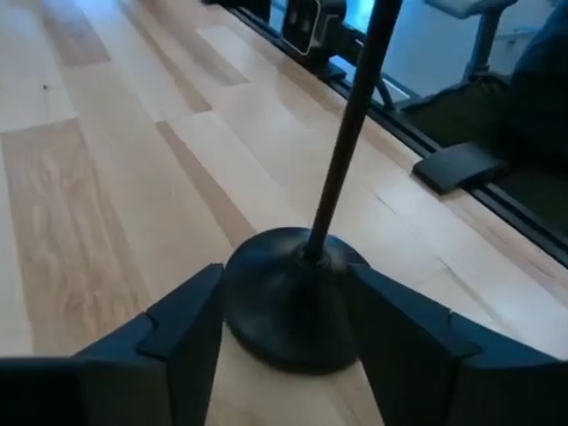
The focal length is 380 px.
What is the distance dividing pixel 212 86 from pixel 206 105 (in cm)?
3.2

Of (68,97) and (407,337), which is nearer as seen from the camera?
(407,337)

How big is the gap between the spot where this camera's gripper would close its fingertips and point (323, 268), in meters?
0.050

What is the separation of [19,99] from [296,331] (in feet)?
0.870

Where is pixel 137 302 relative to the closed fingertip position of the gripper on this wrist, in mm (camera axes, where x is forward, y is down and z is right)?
(56, 20, -66)

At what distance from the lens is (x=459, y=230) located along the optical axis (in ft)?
0.742

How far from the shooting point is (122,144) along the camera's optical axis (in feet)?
0.802

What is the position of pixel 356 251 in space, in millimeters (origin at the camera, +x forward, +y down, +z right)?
(189, 19, 35)

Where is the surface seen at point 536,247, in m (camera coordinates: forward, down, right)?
(0.223, 0.020, 0.140)

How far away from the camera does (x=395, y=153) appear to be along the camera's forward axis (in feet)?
0.900

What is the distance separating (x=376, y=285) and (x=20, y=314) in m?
0.150

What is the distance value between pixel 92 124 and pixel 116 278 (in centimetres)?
13.6

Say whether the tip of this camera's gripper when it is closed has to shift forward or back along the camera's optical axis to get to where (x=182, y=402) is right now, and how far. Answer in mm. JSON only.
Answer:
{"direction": "back", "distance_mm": 44}

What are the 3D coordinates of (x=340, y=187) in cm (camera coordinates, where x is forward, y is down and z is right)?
(12.8, -0.8, 1.8)

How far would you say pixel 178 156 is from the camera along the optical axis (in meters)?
0.244

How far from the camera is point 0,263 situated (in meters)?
0.169

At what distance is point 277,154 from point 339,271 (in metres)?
0.118

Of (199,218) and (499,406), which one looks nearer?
(499,406)

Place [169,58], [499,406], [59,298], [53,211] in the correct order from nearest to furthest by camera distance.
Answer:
1. [499,406]
2. [59,298]
3. [53,211]
4. [169,58]

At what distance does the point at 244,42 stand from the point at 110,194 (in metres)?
0.249

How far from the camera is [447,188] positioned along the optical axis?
24.4 cm

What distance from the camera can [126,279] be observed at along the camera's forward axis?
0.566ft

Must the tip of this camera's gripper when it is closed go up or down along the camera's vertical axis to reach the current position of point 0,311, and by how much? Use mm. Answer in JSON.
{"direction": "down", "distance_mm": 22}

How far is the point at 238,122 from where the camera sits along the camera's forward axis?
0.923ft

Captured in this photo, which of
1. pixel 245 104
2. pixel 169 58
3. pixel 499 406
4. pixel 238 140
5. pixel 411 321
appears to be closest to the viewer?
pixel 499 406

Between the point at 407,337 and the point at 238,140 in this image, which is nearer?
the point at 407,337

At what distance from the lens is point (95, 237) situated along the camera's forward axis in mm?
188
